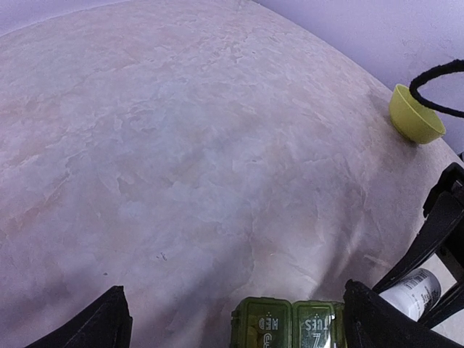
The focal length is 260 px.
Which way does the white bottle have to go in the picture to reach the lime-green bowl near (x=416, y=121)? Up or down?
Up.
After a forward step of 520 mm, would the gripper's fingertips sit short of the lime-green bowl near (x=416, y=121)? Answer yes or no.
No.
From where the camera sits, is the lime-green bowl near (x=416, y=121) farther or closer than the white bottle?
Farther.
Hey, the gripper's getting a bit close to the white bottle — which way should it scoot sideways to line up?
Right.
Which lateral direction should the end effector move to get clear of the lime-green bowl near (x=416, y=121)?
Left.
